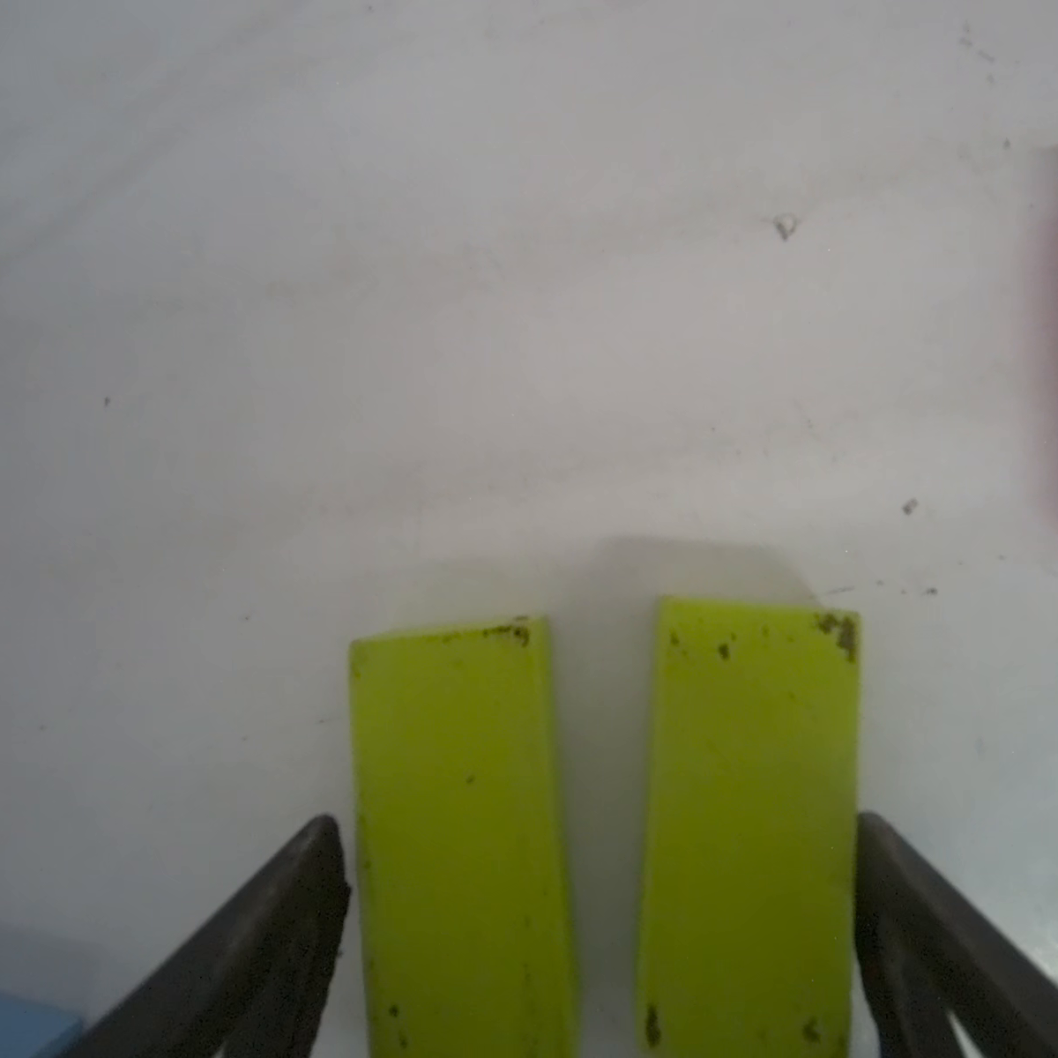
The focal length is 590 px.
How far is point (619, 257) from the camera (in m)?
0.11
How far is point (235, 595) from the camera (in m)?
0.11
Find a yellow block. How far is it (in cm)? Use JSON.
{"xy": [454, 747], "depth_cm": 9.0}
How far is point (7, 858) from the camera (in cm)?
10.4
